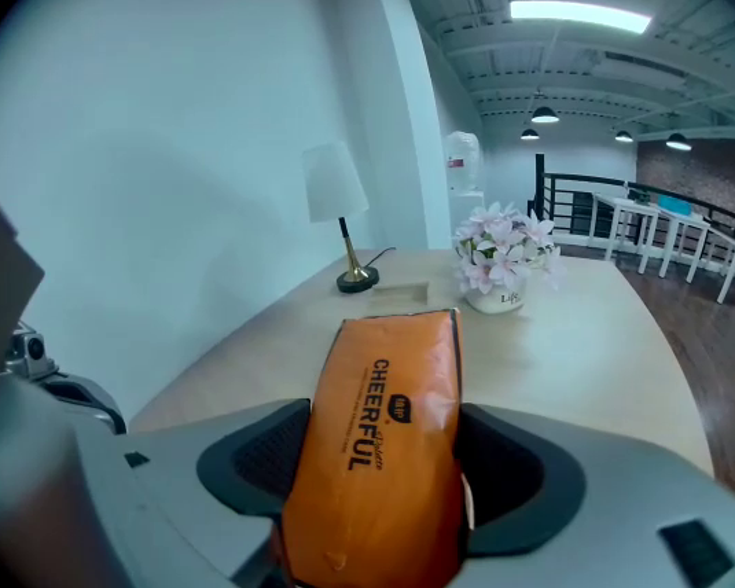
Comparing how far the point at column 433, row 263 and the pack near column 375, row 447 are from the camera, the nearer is the pack near column 375, row 447.
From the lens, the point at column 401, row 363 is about 0.086 metres away.
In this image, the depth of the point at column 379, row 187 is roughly 1.034 metres.
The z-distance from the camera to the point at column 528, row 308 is 0.353 metres.
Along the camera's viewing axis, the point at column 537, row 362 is 0.249 metres out.
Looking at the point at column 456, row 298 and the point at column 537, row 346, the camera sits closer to the point at column 537, row 346.
